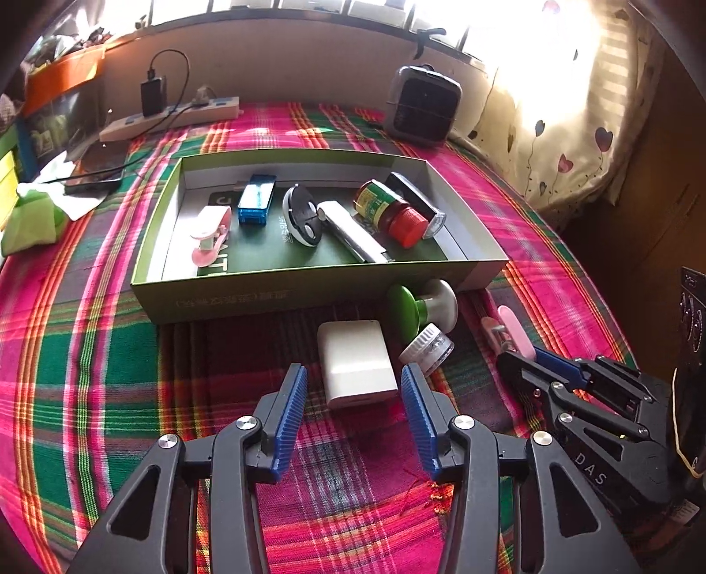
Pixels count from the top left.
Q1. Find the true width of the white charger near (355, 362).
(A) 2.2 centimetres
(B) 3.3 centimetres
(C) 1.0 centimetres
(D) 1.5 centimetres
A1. (B) 3.3 centimetres

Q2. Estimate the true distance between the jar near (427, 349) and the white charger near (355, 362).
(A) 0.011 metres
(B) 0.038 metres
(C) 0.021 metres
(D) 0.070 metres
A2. (B) 0.038 metres

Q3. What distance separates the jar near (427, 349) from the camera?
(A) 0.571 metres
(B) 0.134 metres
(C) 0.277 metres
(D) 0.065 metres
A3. (B) 0.134 metres

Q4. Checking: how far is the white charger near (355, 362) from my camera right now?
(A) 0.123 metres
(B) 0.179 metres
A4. (A) 0.123 metres

